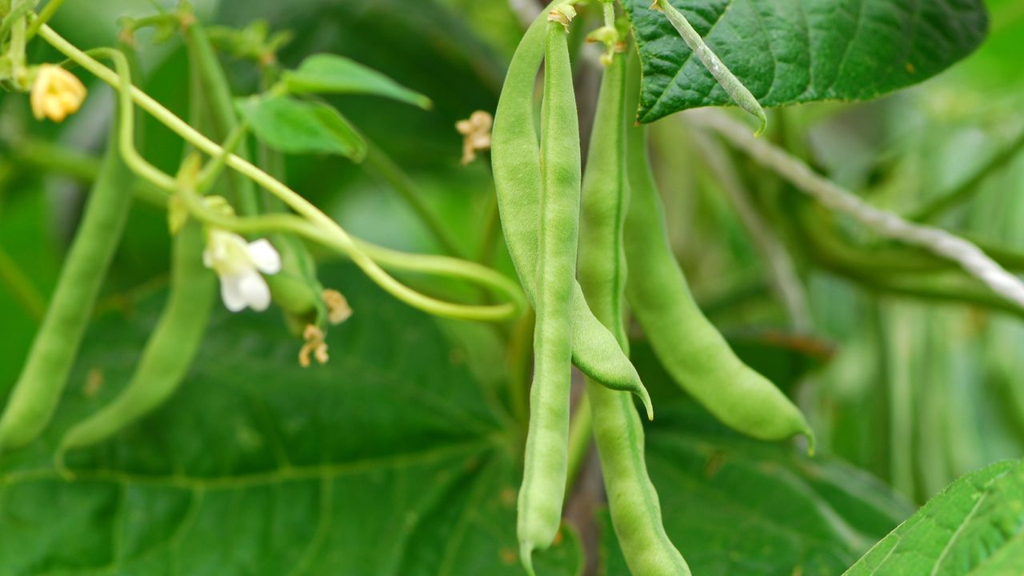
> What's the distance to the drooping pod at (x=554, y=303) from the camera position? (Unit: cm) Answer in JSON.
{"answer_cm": 33.9}
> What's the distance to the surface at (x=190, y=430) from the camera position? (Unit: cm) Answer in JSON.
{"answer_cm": 51.3}
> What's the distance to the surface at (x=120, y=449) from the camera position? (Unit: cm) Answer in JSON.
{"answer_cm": 49.8}
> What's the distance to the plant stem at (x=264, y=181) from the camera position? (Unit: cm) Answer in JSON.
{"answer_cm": 40.0}
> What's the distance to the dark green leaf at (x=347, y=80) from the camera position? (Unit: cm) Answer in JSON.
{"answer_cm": 42.7}
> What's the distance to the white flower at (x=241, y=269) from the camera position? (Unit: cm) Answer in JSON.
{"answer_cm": 38.0}
